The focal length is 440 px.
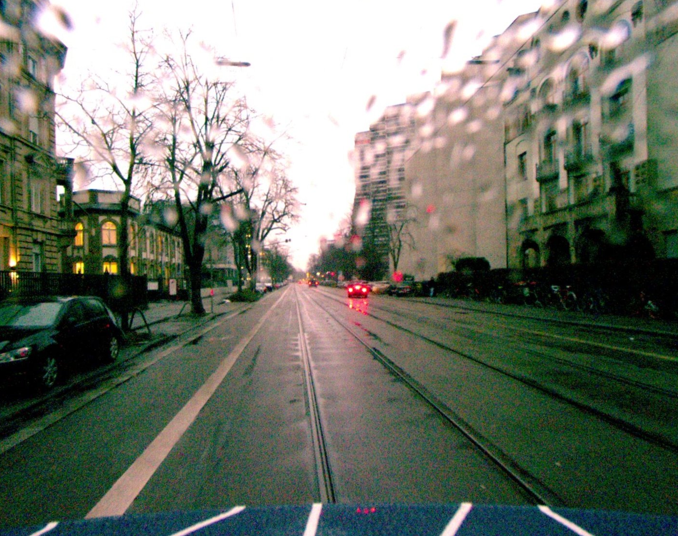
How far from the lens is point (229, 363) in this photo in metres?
9.03

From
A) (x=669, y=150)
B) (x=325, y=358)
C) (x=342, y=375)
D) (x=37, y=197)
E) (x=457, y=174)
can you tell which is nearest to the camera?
(x=342, y=375)

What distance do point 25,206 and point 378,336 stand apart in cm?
2175

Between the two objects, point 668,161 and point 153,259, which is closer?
point 668,161

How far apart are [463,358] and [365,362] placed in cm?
206

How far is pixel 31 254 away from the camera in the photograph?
23.5m

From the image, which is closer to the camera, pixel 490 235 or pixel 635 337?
pixel 635 337

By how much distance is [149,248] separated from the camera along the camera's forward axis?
144ft

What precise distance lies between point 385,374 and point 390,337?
4.72 metres

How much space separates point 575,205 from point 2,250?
32.2m

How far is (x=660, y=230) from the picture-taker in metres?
21.5

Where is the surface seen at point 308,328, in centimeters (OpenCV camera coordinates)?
(-103, 207, 1478)

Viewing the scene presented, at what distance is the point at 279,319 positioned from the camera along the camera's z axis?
737 inches

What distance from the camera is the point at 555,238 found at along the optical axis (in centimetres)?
2707

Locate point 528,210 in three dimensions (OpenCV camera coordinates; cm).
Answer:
(1442, -428, 3467)

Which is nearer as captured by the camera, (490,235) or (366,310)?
(366,310)

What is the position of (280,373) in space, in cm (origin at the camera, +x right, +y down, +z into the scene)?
(-106, 192, 788)

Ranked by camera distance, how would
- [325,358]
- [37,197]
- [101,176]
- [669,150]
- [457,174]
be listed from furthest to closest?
[457,174], [37,197], [669,150], [101,176], [325,358]

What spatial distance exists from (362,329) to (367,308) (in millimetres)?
9978

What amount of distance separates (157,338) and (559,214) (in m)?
23.0

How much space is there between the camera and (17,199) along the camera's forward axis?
22573 mm

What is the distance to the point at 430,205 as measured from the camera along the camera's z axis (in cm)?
6464

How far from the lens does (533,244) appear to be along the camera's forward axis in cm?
3095
